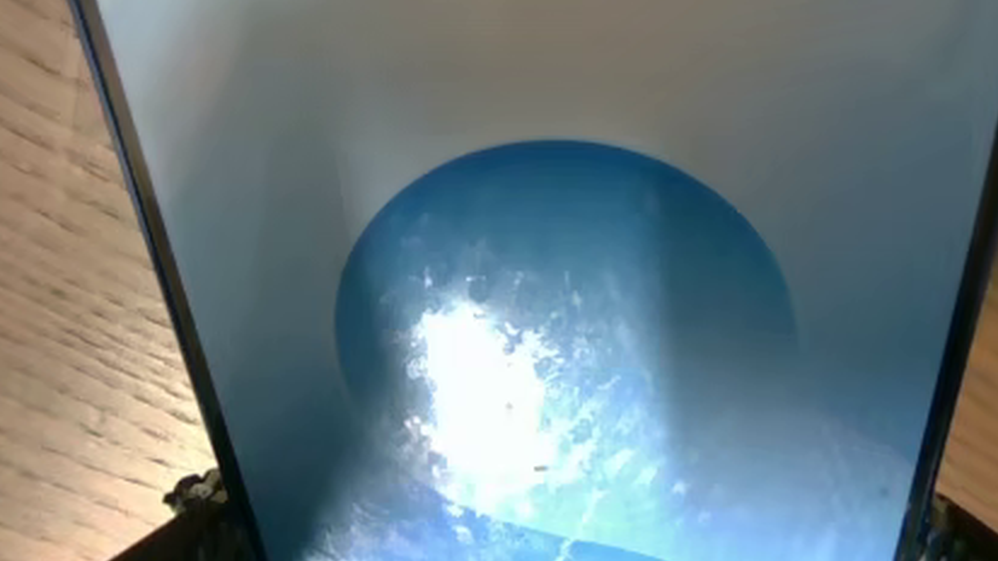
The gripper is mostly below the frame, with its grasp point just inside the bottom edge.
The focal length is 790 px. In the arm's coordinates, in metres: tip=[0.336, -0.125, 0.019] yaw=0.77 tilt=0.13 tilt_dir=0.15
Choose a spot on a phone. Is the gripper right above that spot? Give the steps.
Phone: pixel (569, 88)
Spot straight below the gripper: (579, 540)
Error right in the image: about -0.002 m
Error up in the image: about 0.056 m
Image right, in the arm's axes = (cos(yaw), sin(yaw)) = (cos(0.77), sin(0.77)) = (0.718, 0.696)
Image up, in the arm's axes = (-sin(yaw), cos(yaw)) = (-0.696, 0.718)
Move = error right * image right + error up * image up = -0.002 * (0.718, 0.696) + 0.056 * (-0.696, 0.718) = (-0.040, 0.039) m
New position = tip + move = (0.336, -0.125) + (-0.040, 0.039) = (0.296, -0.086) m
Distance to move = sqrt((-0.040)^2 + 0.039^2) = 0.056 m
Lined up (within 0.02 m)? 0.056 >= 0.02, so no
